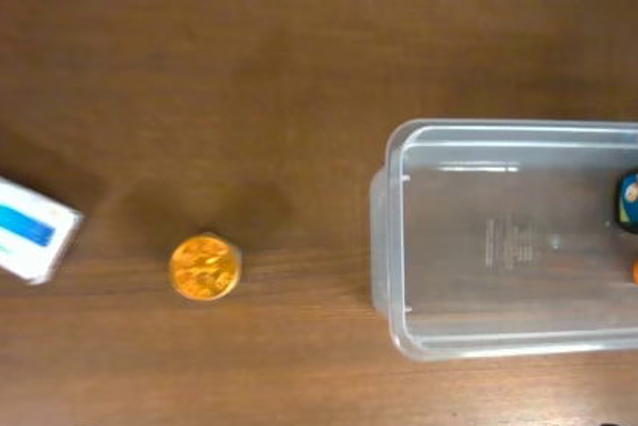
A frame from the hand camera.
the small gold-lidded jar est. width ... 42 millimetres.
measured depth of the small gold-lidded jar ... 301 millimetres.
